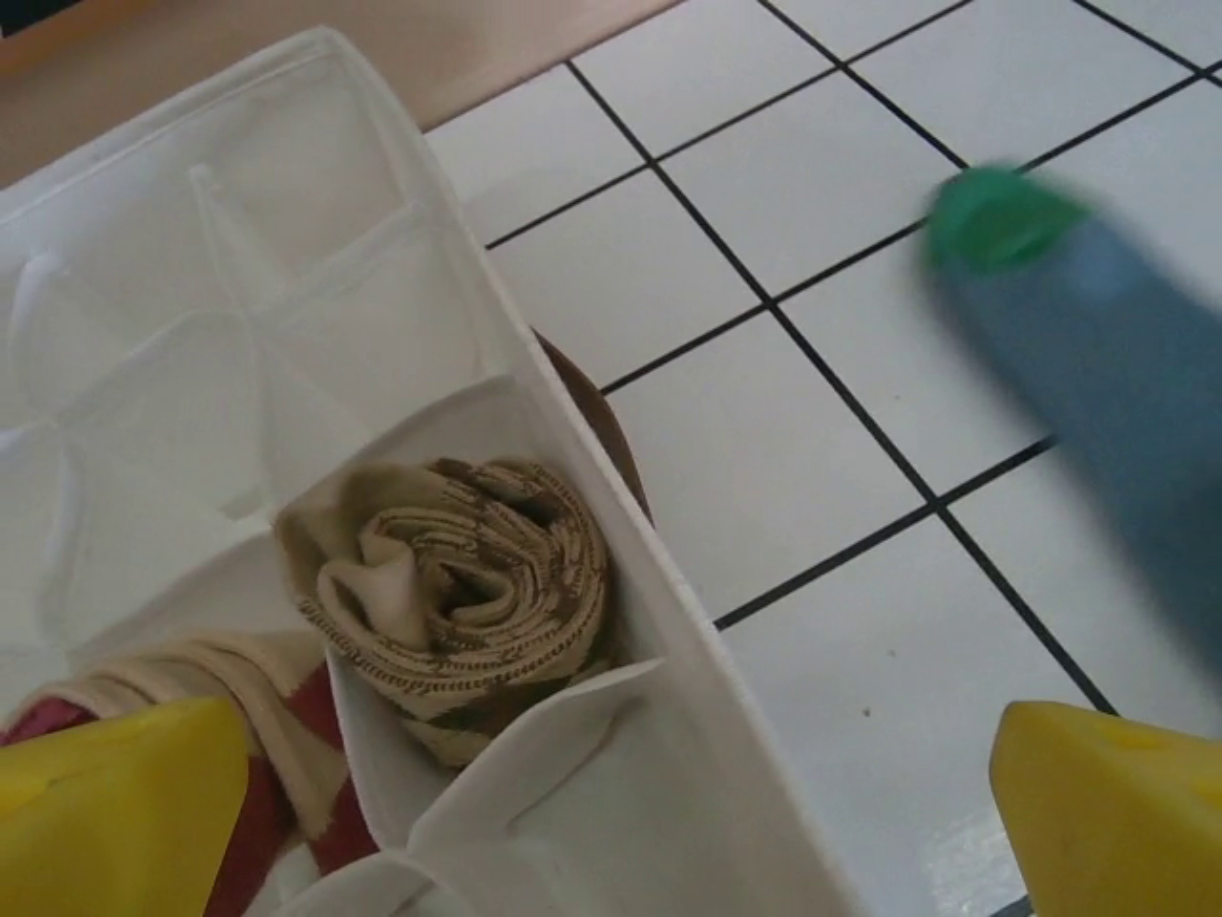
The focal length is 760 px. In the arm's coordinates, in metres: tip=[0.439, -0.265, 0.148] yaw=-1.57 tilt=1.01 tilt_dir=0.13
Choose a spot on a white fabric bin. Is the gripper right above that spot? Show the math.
White fabric bin: at (302, 329)
Spot straight below the gripper: (706, 827)
Error right in the image ≈ -0.118 m
Error up in the image ≈ 0.144 m
Image right, in the arm's axes = (cos(yaw), sin(yaw)) = (cos(-1.57), sin(-1.57)) = (0.001, -1.000)
Image up, in the arm's axes = (-sin(yaw), cos(yaw)) = (1.000, 0.001)
Move = error right × image right + error up × image up = -0.118 × (0.001, -1.000) + 0.144 × (1.000, 0.001) = (0.144, 0.118) m
Goal = tip + move = (0.439, -0.265) + (0.144, 0.118) = (0.583, -0.147) m
Distance to move = √(0.144² + 0.118²) = 0.186 m
Lined up (within 0.02 m)? 0.186 ≥ 0.02, so no
